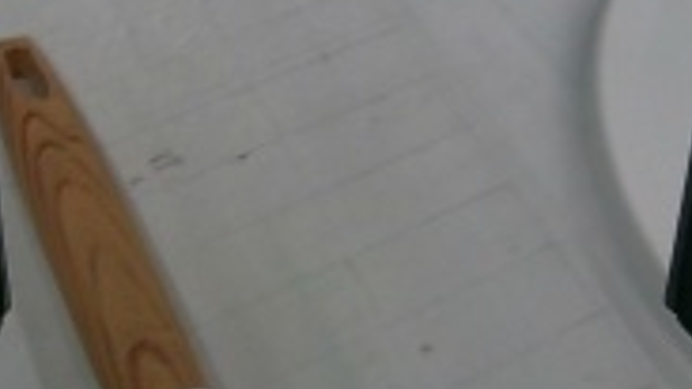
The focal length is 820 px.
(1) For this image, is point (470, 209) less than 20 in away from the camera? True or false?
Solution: true
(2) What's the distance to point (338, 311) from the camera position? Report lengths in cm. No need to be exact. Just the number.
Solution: 20
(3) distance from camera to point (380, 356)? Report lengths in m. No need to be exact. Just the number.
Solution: 0.20
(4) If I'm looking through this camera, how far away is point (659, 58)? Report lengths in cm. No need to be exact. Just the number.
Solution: 23
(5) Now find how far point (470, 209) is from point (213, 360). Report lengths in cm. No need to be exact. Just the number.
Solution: 8
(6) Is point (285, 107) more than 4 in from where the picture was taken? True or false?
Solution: true
